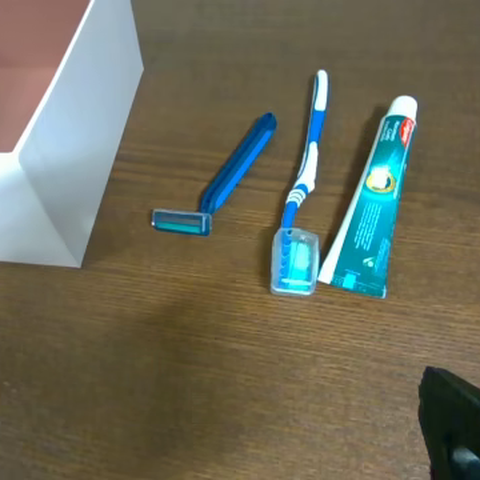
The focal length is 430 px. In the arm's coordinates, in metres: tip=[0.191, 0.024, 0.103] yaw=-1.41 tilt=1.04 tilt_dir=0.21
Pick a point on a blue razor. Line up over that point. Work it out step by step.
Blue razor: pixel (171, 220)
Going straight down, the gripper lands at: (208, 467)
Gap right in the image ≈ -0.021 m
Gap up in the image ≈ 0.133 m
Image right, in the arm's axes = (cos(yaw), sin(yaw)) = (cos(-1.41), sin(-1.41)) = (0.160, -0.987)
Image up, in the arm's axes = (-sin(yaw), cos(yaw)) = (0.987, 0.160)
Move = gap right * image right + gap up * image up = -0.021 * (0.160, -0.987) + 0.133 * (0.987, 0.160) = (0.128, 0.042) m
Goal = tip + move = (0.191, 0.024) + (0.128, 0.042) = (0.319, 0.066) m
Length of the move = sqrt(0.128^2 + 0.042^2) = 0.135 m
Lined up before moving (within 0.02 m)? 0.135 >= 0.02, so no
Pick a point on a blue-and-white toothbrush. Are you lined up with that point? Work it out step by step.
Blue-and-white toothbrush: pixel (292, 264)
Going straight down, the gripper lands at: (208, 467)
Gap right in the image ≈ 0.046 m
Gap up in the image ≈ 0.096 m
Image right, in the arm's axes = (cos(yaw), sin(yaw)) = (cos(-1.41), sin(-1.41)) = (0.160, -0.987)
Image up, in the arm's axes = (-sin(yaw), cos(yaw)) = (0.987, 0.160)
Move = gap right * image right + gap up * image up = 0.046 * (0.160, -0.987) + 0.096 * (0.987, 0.160) = (0.102, -0.030) m
Goal = tip + move = (0.191, 0.024) + (0.102, -0.030) = (0.293, -0.006) m
Length of the move = sqrt(0.102^2 + (-0.030)^2) = 0.106 m
Lined up (within 0.02 m)? 0.106 >= 0.02, so no
